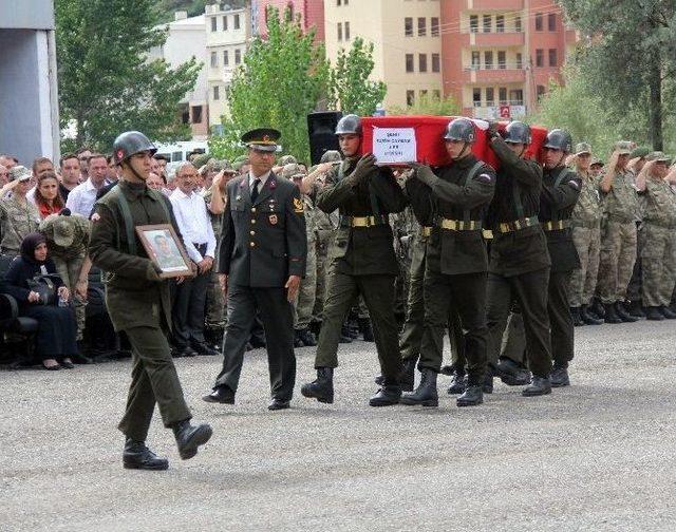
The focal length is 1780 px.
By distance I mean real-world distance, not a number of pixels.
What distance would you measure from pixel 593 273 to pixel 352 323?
314 centimetres

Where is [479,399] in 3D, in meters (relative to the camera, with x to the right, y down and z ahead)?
(1.05, 0.99, 13.25)

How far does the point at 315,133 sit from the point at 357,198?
4.36 feet

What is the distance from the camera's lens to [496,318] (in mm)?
14039

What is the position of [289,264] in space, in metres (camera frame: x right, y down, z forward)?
(-0.35, -0.01, 13.15)

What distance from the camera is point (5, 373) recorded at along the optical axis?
16.1 m

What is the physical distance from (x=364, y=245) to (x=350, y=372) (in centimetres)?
269

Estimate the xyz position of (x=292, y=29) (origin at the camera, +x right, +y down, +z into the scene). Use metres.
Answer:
(-1.81, -9.36, 70.38)

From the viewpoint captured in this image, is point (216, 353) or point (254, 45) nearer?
point (216, 353)

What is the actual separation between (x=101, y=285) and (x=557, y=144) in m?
5.16

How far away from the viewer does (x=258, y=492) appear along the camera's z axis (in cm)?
968

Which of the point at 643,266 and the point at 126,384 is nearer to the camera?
the point at 126,384

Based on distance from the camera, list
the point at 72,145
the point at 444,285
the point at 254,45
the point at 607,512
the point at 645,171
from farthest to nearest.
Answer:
1. the point at 254,45
2. the point at 72,145
3. the point at 645,171
4. the point at 444,285
5. the point at 607,512

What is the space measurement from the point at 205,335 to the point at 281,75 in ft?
166

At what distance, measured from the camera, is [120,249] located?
1059 centimetres

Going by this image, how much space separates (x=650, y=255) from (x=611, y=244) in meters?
0.89

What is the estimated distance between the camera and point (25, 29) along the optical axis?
26016mm

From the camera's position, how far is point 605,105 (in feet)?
147

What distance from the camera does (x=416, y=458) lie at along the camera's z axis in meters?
10.7

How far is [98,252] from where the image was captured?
10500mm

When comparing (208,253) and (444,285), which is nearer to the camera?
(444,285)

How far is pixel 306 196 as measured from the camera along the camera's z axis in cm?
1891

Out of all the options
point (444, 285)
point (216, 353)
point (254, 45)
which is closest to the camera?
point (444, 285)
